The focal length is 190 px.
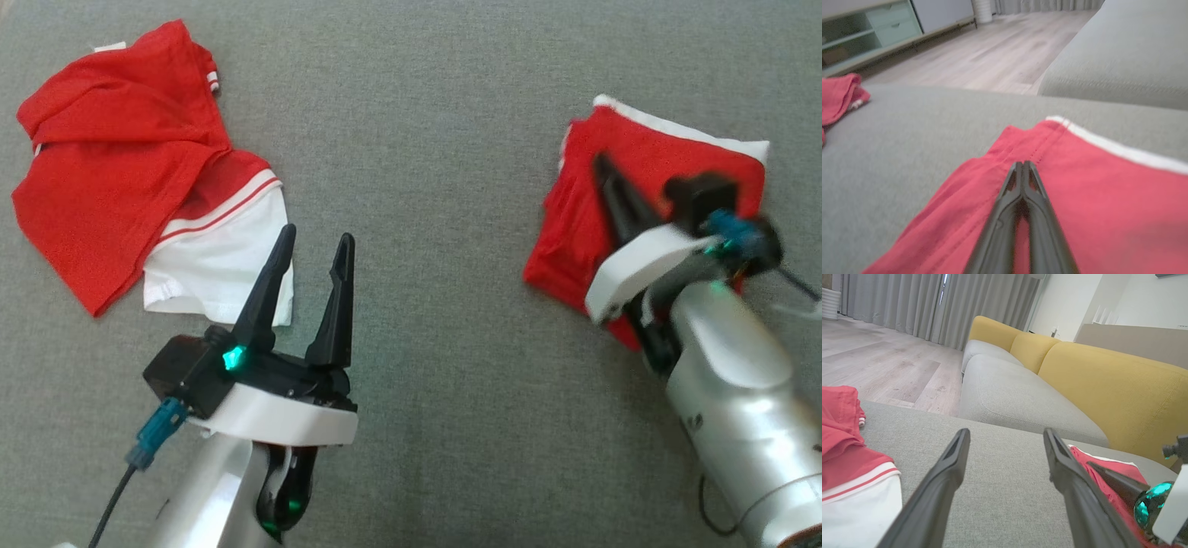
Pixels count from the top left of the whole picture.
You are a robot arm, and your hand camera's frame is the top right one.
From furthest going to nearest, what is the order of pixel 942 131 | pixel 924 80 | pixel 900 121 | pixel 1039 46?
pixel 1039 46
pixel 924 80
pixel 900 121
pixel 942 131

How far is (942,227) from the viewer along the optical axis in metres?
0.106

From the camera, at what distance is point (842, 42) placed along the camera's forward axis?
1.706m

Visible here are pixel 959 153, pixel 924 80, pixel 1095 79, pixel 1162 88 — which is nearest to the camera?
pixel 959 153

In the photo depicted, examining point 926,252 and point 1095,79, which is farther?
point 1095,79

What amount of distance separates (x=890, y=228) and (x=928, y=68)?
176.3 centimetres

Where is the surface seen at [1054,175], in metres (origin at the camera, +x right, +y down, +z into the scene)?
(0.036, 0.027, 0.130)

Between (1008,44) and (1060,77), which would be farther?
(1008,44)

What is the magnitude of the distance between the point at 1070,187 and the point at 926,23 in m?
2.428

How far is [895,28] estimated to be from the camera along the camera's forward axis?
1.833m

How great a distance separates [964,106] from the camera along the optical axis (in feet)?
0.860

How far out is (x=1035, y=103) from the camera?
0.241 m

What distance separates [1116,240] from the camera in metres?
0.089

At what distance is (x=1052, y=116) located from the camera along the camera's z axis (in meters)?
0.207

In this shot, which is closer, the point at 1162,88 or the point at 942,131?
the point at 942,131

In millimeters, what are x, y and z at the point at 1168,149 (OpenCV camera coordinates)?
(137, 10, 144)

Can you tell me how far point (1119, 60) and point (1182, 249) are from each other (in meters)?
0.376

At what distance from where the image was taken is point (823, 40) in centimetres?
153.8

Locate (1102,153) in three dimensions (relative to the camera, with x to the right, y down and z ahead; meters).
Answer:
(0.076, 0.013, 0.142)

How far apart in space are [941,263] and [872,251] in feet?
0.190

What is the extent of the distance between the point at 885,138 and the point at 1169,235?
0.267 meters

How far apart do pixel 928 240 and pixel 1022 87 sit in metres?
1.095

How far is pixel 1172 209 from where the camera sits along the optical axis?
97 mm
